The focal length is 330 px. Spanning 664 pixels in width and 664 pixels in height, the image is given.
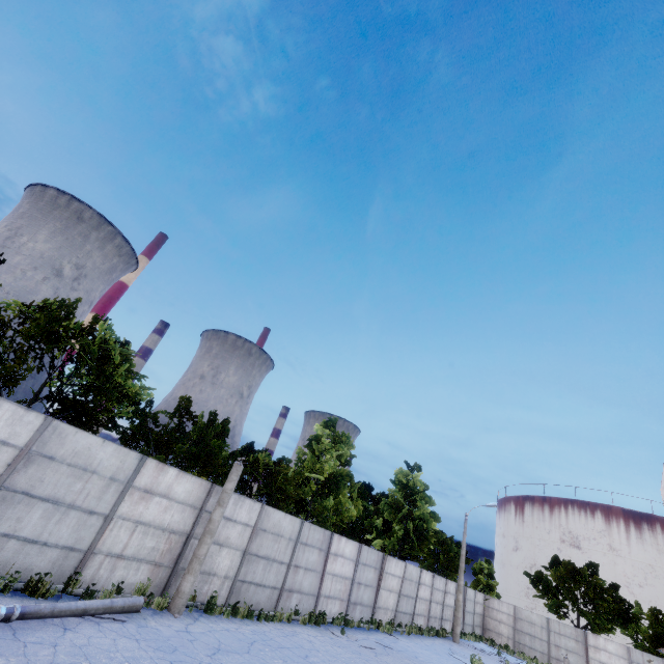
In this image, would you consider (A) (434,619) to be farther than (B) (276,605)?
Yes

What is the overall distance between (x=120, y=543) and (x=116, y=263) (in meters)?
79.2

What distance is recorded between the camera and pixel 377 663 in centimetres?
1300

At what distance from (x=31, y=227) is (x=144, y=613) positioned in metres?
79.3

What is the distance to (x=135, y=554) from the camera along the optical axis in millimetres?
10648

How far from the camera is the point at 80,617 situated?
8.00m

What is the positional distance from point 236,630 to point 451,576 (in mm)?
33741

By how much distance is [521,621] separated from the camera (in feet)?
108

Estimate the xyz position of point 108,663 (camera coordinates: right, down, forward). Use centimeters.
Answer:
(-445, 660, 661)

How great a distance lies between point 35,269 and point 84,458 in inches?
2799

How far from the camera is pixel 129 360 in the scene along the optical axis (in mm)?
14562

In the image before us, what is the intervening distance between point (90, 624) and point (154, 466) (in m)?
4.20

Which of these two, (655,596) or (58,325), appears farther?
(655,596)

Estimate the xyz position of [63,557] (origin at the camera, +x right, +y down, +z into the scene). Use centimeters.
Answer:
(-750, 631, 929)

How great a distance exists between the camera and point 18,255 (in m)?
60.0

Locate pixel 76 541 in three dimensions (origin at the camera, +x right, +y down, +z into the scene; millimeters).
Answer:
(-7342, 6002, 9531)

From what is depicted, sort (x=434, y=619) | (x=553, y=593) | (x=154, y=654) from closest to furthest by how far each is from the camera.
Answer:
(x=154, y=654) < (x=434, y=619) < (x=553, y=593)

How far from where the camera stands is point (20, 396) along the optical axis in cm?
5625

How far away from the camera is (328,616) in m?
17.0

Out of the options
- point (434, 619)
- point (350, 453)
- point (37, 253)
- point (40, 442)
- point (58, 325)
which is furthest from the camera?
point (37, 253)

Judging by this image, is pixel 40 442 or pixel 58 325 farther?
pixel 58 325

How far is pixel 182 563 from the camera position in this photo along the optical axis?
38.4ft

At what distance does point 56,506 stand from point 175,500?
3490 millimetres
